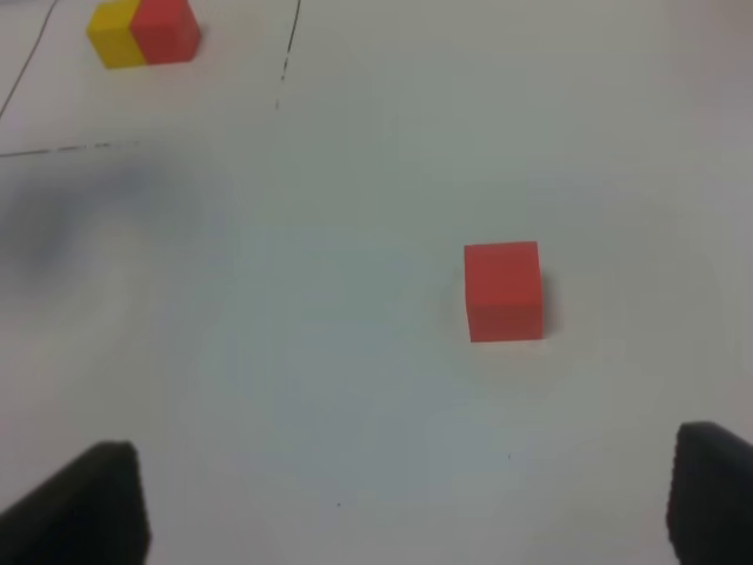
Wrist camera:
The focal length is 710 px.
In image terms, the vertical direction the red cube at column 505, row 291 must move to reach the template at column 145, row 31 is up.
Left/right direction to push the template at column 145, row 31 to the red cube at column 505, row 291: right.
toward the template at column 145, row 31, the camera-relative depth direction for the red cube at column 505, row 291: farther
